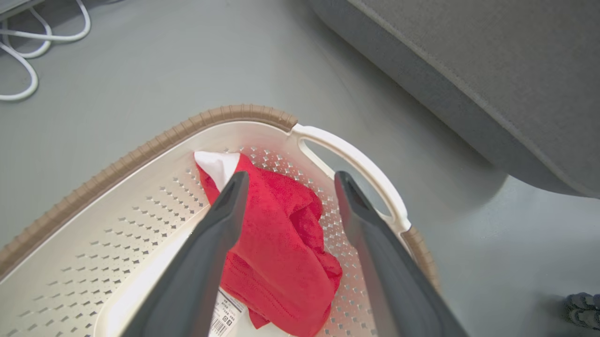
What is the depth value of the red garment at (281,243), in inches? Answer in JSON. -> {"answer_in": 6.9}
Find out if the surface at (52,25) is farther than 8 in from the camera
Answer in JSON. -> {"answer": true}
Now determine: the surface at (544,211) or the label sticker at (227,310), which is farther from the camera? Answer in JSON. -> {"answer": "surface at (544,211)"}
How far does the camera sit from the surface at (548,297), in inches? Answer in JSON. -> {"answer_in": 12.7}
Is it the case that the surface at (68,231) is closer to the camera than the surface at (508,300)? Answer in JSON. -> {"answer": true}
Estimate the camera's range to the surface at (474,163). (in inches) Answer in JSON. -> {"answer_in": 15.2}
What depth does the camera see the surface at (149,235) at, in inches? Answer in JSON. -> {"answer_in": 9.1}
